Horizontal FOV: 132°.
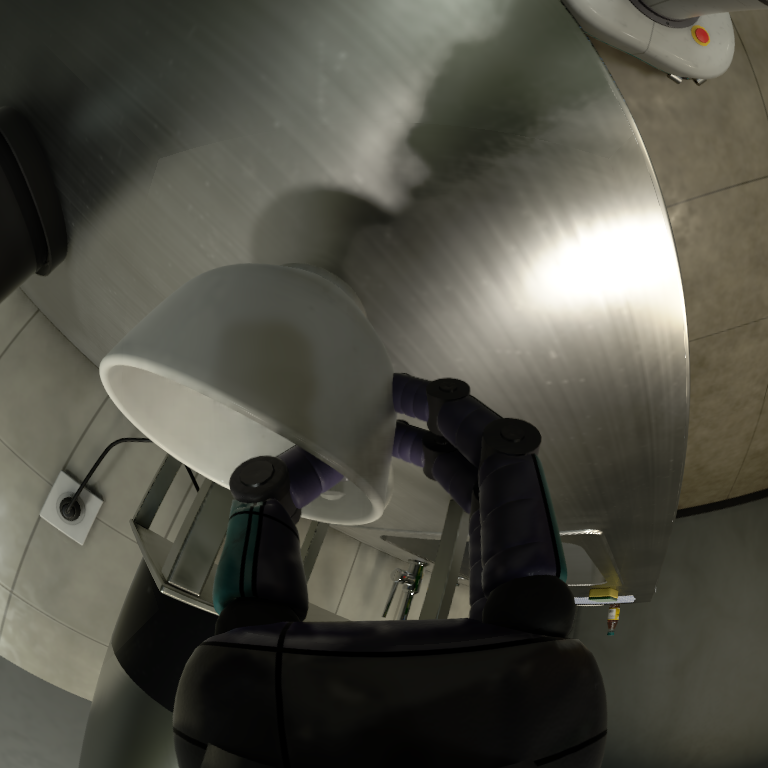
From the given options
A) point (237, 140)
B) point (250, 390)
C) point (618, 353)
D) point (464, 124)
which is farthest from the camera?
point (618, 353)

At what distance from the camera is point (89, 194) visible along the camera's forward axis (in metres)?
0.134

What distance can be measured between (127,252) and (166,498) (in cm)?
42.4

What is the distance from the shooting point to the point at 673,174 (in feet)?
1.844

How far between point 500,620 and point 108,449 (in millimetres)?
492

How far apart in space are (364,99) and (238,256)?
0.104 metres

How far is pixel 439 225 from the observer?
11.5cm

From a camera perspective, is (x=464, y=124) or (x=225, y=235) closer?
(x=464, y=124)

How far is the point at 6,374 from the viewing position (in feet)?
0.878

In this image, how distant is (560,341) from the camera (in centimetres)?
13.8

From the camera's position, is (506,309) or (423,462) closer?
(423,462)

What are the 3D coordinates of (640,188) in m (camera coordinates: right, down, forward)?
(0.086, -0.066, 0.075)

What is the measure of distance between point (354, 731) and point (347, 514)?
0.085m

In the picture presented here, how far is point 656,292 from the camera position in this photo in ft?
0.328

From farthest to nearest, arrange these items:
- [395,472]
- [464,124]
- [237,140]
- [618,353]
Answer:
[395,472] → [618,353] → [237,140] → [464,124]

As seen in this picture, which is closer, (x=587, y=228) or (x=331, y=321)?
(x=331, y=321)

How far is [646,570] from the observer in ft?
1.396

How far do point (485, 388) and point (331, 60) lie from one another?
170 millimetres

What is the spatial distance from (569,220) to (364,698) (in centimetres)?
13.2

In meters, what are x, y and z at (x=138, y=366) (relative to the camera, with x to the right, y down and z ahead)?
(-0.044, -0.003, 0.048)

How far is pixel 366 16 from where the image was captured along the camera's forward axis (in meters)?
0.057

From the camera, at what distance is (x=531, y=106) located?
0.229 feet

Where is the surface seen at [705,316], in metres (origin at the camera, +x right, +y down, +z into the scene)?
(1.226, -0.257, 0.829)
